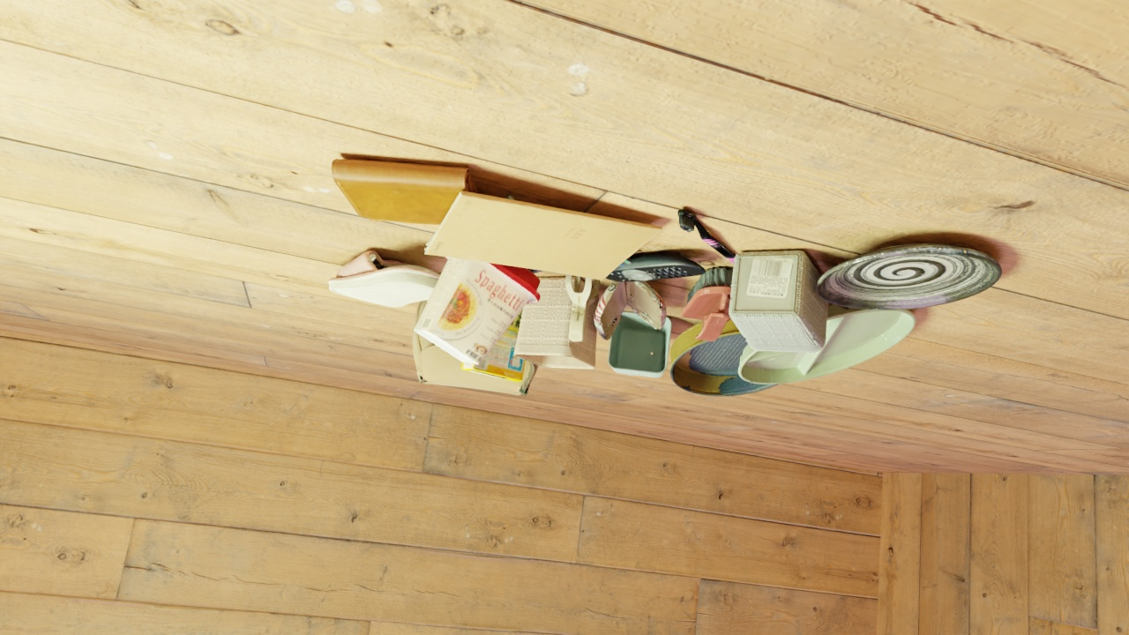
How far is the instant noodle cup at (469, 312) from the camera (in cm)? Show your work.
Edge pixels: (528, 269), (464, 366)
Real size across the line of sight ≈ 13.7 cm
Size in pixels = sqrt((528 - 464)^2 + (366 - 269)^2) = 116 px
Focal length ≈ 810 px
Depth = focal length * real size / size in pixels = 810 * 13.7 / 116 = 95.7 cm
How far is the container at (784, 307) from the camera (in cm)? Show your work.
Edge pixels: (779, 250), (779, 352)
Real size across the line of sight ≈ 11.5 cm
Size in pixels = 352 - 250 = 102 px
Depth = focal length * real size / size in pixels = 810 * 11.5 / 102 = 91.3 cm
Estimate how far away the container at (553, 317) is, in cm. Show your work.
Edge pixels: (556, 275), (556, 368)
Real size across the line of sight ≈ 12.7 cm
Size in pixels = 368 - 275 = 93 px
Depth = focal length * real size / size in pixels = 810 * 12.7 / 93 = 110.6 cm
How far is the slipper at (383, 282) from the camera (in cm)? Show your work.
Edge pixels: (341, 267), (429, 297)
Real size across the line of sight ≈ 12.7 cm
Size in pixels = sqrt((429 - 341)^2 + (297 - 267)^2) = 93 px
Depth = focal length * real size / size in pixels = 810 * 12.7 / 93 = 110.6 cm
